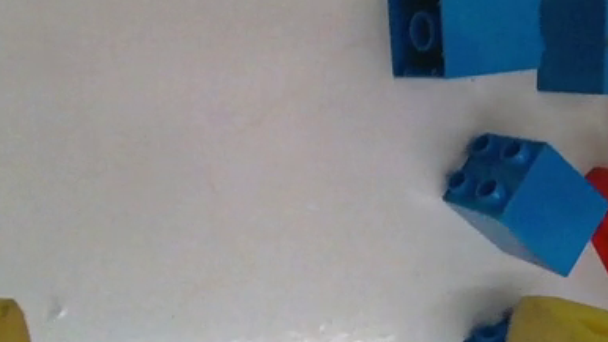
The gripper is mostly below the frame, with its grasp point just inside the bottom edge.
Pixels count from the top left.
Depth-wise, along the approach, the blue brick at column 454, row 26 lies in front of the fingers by 115 mm.
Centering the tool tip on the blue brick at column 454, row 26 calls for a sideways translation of 59 mm to the right.
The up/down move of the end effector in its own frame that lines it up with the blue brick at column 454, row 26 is 9 mm up.
